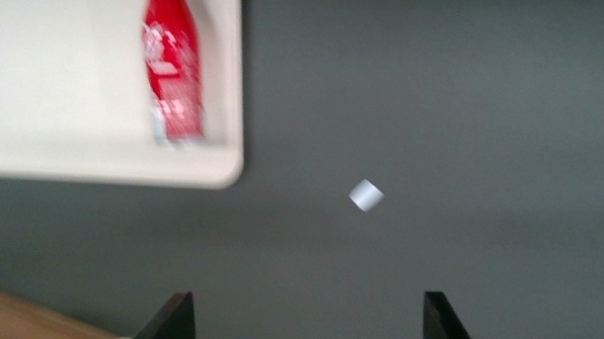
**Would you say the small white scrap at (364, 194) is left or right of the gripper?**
right

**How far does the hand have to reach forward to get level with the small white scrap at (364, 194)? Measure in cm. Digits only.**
28.4

